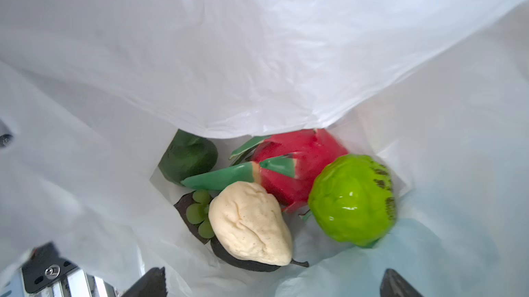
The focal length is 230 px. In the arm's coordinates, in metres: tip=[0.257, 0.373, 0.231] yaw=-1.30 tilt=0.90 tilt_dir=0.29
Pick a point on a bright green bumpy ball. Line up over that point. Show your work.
Bright green bumpy ball: at (350, 200)
Spot straight below the gripper: (275, 269)
Error right in the picture ≈ 0.065 m
Error up in the picture ≈ 0.050 m
Picture right, in the arm's axes = (cos(yaw), sin(yaw)) = (cos(-1.30), sin(-1.30)) = (0.267, -0.964)
Picture up, in the arm's axes = (-sin(yaw), cos(yaw)) = (0.964, 0.267)
Move = error right · picture right + error up · picture up = 0.065 · (0.267, -0.964) + 0.050 · (0.964, 0.267) = (0.066, -0.049) m
Goal = tip + move = (0.257, 0.373) + (0.066, -0.049) = (0.323, 0.324) m
Distance to move = √(0.066² + (-0.049)²) = 0.082 m
Lined up before moving (within 0.02 m)? 0.082 ≥ 0.02, so no
